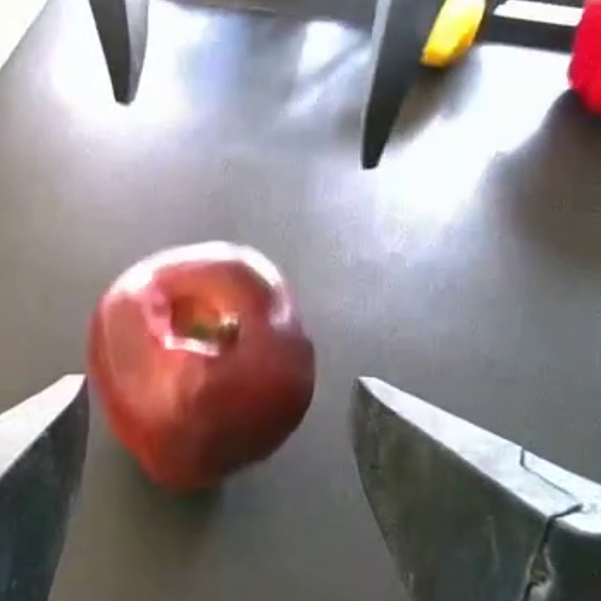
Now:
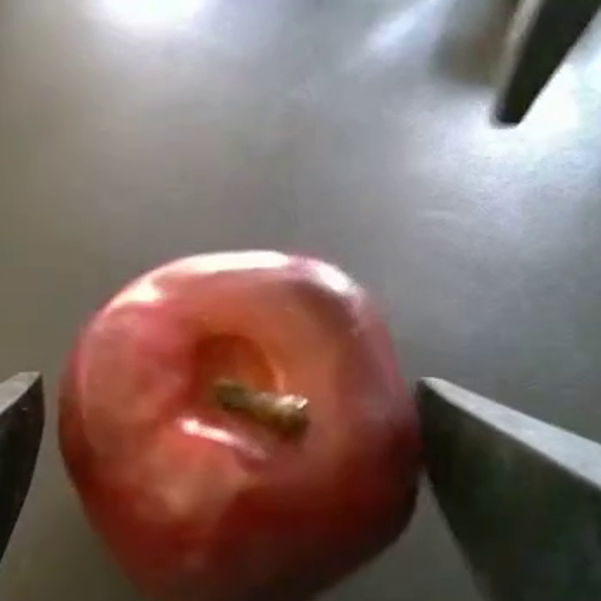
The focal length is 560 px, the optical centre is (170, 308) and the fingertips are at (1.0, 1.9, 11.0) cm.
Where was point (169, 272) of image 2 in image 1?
[151, 264]
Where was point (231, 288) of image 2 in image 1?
[190, 269]
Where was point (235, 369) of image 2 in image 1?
[195, 314]
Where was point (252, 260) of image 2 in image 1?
[203, 254]
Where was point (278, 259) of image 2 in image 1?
[219, 252]
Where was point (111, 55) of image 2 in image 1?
[85, 130]
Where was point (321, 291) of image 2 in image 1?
[247, 269]
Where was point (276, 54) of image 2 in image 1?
[214, 123]
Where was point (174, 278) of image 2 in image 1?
[155, 266]
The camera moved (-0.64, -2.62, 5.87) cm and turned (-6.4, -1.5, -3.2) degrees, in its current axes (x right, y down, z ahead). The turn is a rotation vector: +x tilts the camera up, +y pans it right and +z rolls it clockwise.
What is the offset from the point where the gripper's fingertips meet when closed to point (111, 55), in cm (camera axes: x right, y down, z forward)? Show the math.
In image 1: (85, 130)
Lens distortion: small
Without the rotation = (85, 130) rotated by (6.4, 1.5, 3.2) degrees = (109, 55)
Parallax in x = 109 - 111 = -2 px, too small to triangulate
Depth ~ 23.9 cm
Right of the camera = (x - centre x) * depth / focal length = (111 - 170) * 23.9 / 560 = -2.5 cm
Down from the camera = (y - centre y) * depth / focal length = (55 - 308) * 23.9 / 560 = -10.8 cm
Offset = (right, down, depth) - fingertips = (-2.5, -10.8, 23.9) - (1.0, 1.9, 11.0) = (-3.5, -12.7, 12.9) cm
Between the fingers? no
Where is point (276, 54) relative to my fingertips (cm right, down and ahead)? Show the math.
In image 1: (214, 123)
Lens distortion: small
Without the rotation = (214, 123) rotated by (6.4, 1.5, 3.2) degrees = (244, 53)
Parallax in x = 244 - 276 = -32 px
Pixels from centre = 244 - 170 = 74 px
Depth = (focal length * move right - pixels from centre * move ahead) / parallax = (560 * (-0.64) - 74 * 5.87) / (-32) = (-358.4 - 434.38) / (-32) = -792.78 / (-32) = 24.8 cm
Right of the camera = (x - centre x) * depth / focal length = (276 - 170) * 24.8 / 560 = 4.7 cm
Down from the camera = (y - centre y) * depth / focal length = (54 - 308) * 24.8 / 560 = -11.2 cm
Offset = (right, down, depth) - fingertips = (4.7, -11.2, 24.8) - (1.0, 1.9, 11.0) = (3.7, -13.1, 13.8) cm
Between the fingers? no
